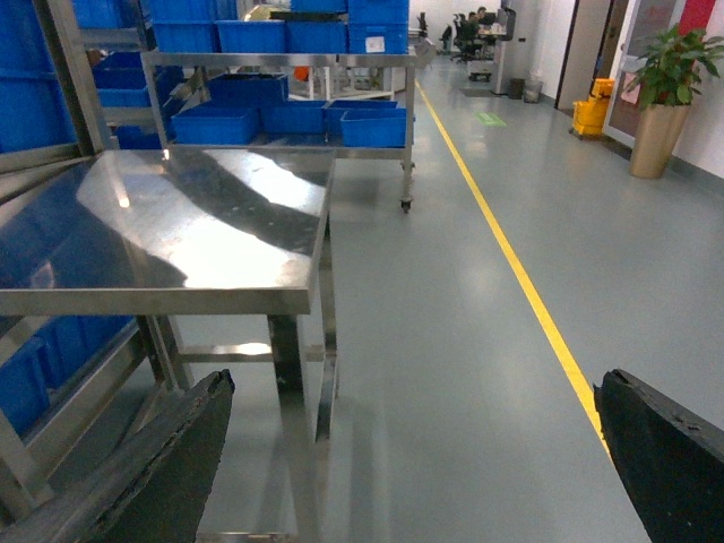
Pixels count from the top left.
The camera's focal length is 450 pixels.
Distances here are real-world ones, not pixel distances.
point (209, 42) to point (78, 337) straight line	75.8 in.
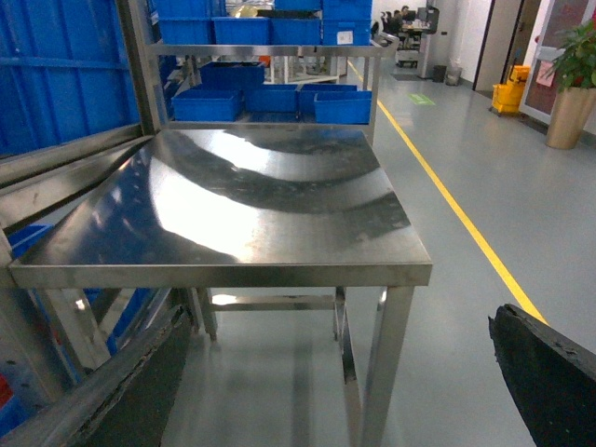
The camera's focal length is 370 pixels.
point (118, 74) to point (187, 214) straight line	22.2 in.
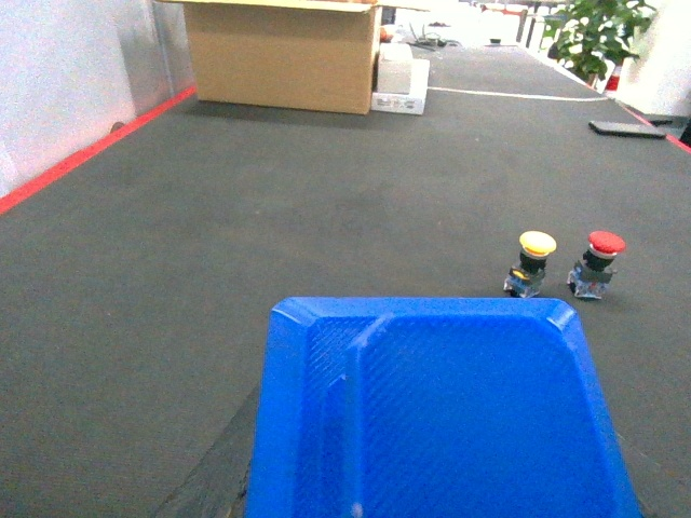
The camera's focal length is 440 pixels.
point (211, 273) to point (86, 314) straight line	5.6 in.
